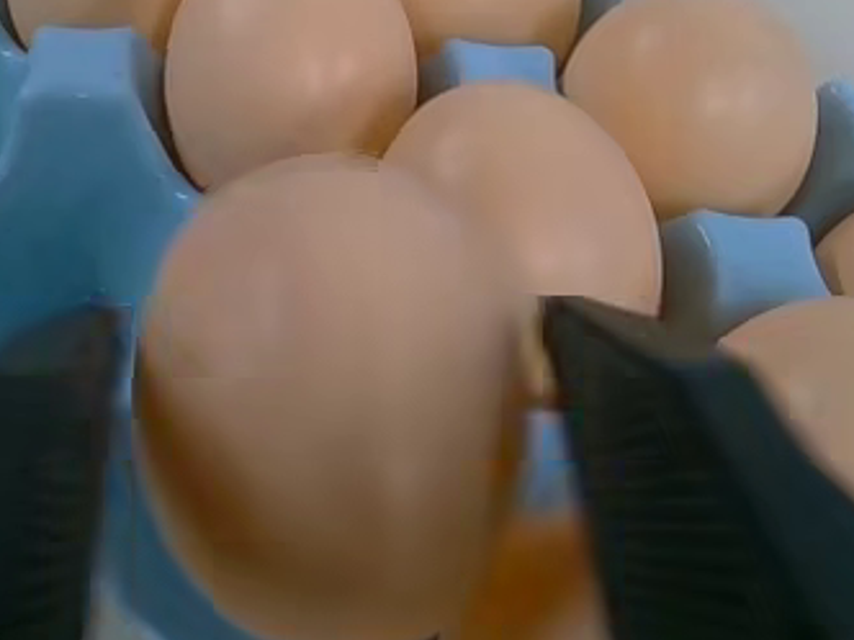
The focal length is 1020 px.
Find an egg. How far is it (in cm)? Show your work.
Pixel: (327, 355)
Edges: (137, 406), (520, 406)
Span in the image = 520 - 137 = 383 px
Real span: about 3.6 cm
Depth = focal length * real span / span in the image = 1020 * 3.6 / 383 = 9.6 cm
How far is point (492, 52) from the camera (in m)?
0.164
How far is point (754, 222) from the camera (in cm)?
15.0
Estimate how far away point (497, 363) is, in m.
0.097
